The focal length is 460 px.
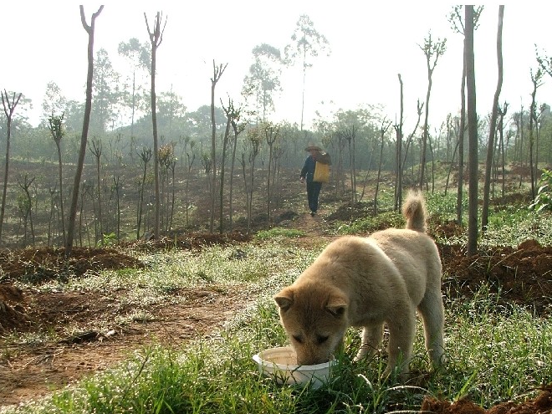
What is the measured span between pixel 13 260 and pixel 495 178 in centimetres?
2000

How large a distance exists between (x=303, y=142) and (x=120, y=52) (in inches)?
756

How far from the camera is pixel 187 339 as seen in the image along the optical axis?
5.39 m

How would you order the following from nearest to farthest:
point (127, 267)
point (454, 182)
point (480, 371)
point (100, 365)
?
point (480, 371) → point (100, 365) → point (127, 267) → point (454, 182)

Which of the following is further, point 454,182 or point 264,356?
point 454,182

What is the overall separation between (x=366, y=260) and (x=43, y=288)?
672 cm

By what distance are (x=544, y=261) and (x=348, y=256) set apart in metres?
4.08

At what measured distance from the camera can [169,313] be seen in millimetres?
6735

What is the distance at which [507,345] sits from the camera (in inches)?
155

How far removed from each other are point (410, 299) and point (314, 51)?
56.3ft

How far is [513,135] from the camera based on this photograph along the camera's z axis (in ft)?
108

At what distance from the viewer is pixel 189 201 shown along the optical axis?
29483 millimetres

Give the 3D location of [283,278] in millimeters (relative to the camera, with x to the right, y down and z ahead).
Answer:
(121, 1258, 8176)

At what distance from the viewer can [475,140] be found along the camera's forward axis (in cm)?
714

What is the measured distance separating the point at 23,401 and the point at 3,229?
26.0 metres

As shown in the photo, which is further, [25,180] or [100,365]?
[25,180]

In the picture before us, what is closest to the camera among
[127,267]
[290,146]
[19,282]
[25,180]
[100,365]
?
[100,365]

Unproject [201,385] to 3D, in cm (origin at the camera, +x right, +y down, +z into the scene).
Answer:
(-48, 115, 297)

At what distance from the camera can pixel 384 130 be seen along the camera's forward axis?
22.1 metres

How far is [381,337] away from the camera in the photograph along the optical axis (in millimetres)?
4257

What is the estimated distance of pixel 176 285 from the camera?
8.42 meters

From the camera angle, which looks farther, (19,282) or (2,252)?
(2,252)

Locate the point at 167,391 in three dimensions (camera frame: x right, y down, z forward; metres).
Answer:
(-0.66, 1.12, 2.77)
